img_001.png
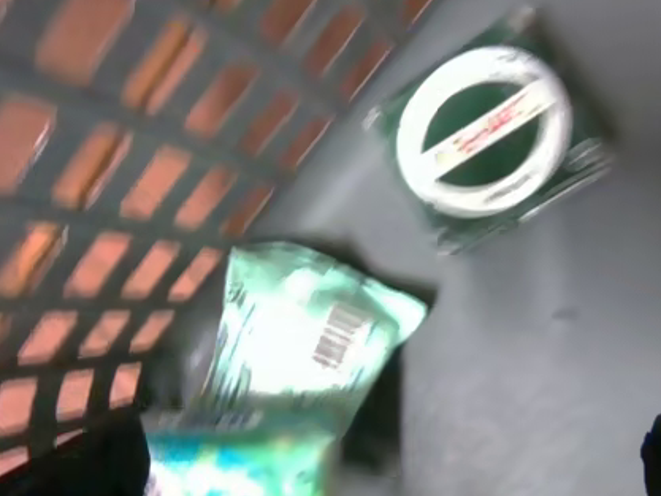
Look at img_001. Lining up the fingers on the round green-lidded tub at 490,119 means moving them 0.034 m right and 0.039 m up.
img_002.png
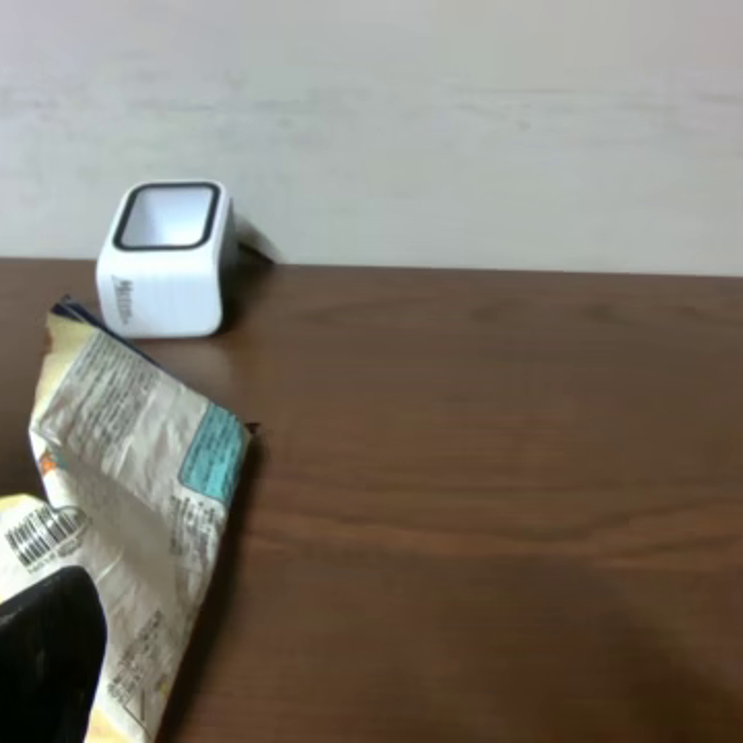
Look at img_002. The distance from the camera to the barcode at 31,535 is 0.209 m.
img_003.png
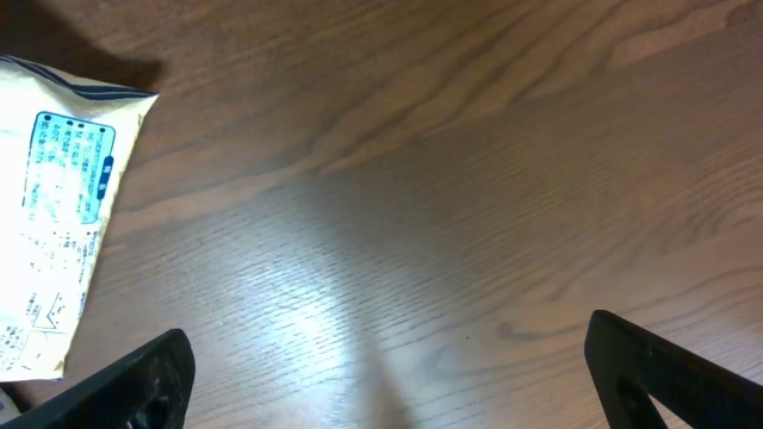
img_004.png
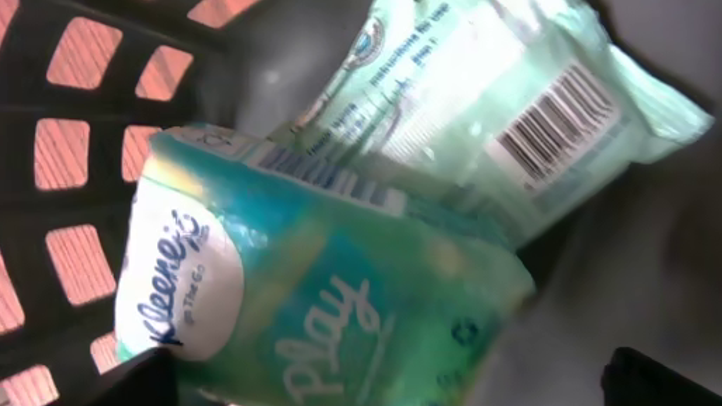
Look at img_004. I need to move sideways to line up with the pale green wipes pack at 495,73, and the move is 0.024 m right.
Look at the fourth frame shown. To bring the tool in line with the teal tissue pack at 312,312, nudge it left.
